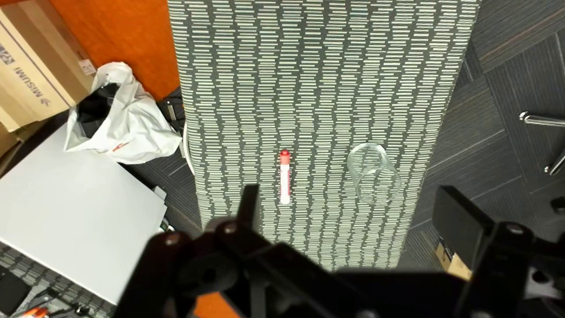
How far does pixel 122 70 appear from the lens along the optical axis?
103.8 cm

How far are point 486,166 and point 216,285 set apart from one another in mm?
1590

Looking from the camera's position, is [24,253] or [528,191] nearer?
[24,253]

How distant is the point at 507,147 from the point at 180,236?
1.59 metres

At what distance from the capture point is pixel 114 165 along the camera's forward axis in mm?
1179

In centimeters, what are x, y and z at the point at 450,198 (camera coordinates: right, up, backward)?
(7.4, -1.7, -14.4)

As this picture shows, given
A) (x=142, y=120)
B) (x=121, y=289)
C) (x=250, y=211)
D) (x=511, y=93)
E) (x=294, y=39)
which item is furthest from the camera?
(x=511, y=93)

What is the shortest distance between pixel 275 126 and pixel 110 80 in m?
0.73

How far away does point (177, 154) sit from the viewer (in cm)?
123.2

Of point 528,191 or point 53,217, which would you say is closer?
point 53,217

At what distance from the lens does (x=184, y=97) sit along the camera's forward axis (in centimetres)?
55.9

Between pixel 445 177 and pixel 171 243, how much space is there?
1.55m

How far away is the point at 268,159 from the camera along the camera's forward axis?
0.64m

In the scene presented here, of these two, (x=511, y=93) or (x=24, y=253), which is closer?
(x=24, y=253)

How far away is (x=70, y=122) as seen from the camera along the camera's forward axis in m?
1.01

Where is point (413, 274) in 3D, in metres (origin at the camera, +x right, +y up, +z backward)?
(0.038, -0.034, -0.096)

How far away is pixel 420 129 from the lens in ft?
2.04

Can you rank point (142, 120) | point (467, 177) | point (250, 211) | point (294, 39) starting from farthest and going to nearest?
point (467, 177) > point (142, 120) > point (294, 39) > point (250, 211)

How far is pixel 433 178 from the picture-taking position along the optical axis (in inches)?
57.58

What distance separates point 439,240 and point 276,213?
1.29 metres

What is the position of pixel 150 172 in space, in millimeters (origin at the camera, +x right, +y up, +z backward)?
(-525, -48, -1268)

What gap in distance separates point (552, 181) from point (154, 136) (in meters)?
1.70

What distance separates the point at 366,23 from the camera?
503mm
